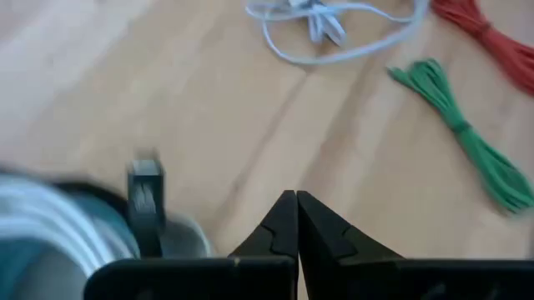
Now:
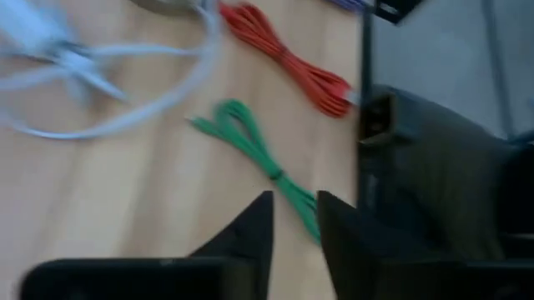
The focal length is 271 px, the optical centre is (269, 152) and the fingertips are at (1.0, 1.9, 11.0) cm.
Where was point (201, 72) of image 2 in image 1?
[404, 34]
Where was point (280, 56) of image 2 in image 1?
[483, 31]
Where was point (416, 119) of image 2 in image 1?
out of view
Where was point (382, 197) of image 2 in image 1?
out of view
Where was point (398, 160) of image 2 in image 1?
out of view
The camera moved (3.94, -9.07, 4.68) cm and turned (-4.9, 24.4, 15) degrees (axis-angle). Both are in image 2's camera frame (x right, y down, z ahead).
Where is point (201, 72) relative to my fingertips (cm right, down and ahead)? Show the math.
Match in image 1: (404, 34)
Lens distortion: small
With the camera's turn undone = (404, 34) rotated by (4.9, -24.4, -15) degrees = (248, 2)
Disparity in y = 2 − 72 = -70 px
Pixels from centre = 2 − 152 = -150 px
Depth = (focal length × move down − pixels from centre × move ahead) / disparity = (271 × (-9.07) − (-150) × 4.68) / (-70) = (-2457.97 − (-702)) / (-70) = -1755.97 / (-70) = 25.1 cm
Right of the camera = (x − centre x) × depth / focal length = (201 − 269) × 25.1 / 271 = -6.3 cm
Down from the camera = (y − centre y) × depth / focal length = (72 − 152) × 25.1 / 271 = -7.4 cm
Offset = (right, down, depth) − fingertips = (-6.3, -7.4, 25.1) − (1.0, 1.9, 11.0) = (-7.3, -9.3, 14.1) cm
Between the fingers? no
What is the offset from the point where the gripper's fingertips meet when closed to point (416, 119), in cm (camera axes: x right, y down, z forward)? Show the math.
Match in image 1: out of view, so can't triangulate
Depth by eye ≈ 24.5 cm
Right of the camera ≈ 13.5 cm
Down from the camera ≈ -3.0 cm
Offset = (right, down, depth) − fingertips = (13.5, -3.0, 24.5) − (1.0, 1.9, 11.0) = (12.5, -4.9, 13.5) cm
Between the fingers? no
